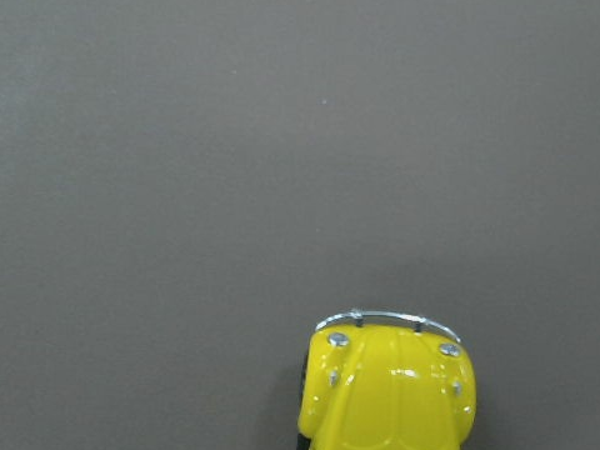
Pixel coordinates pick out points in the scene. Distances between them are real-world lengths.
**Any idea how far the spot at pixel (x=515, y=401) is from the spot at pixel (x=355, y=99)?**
12.0 cm.

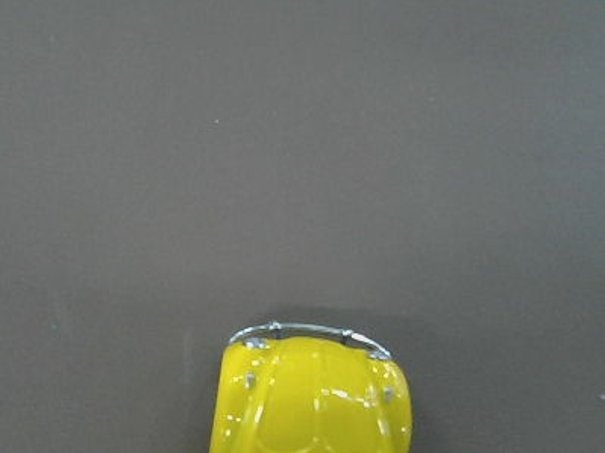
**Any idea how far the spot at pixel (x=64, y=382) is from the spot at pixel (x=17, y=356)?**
1.4 cm.

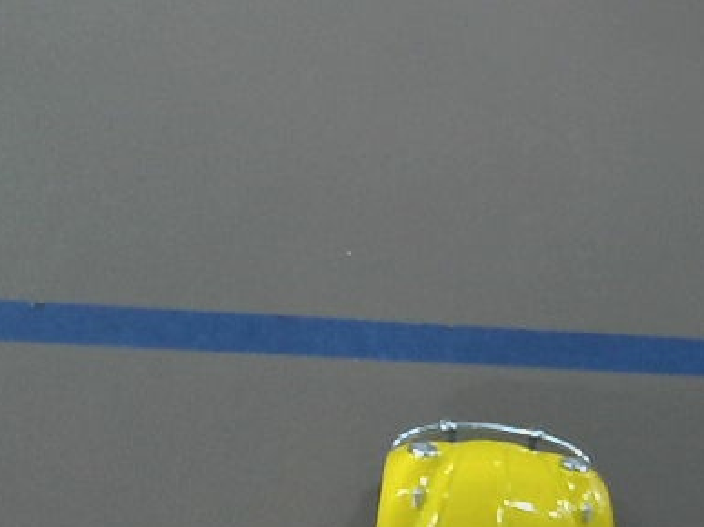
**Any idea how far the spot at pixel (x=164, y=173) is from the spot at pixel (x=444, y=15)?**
9.4 cm.

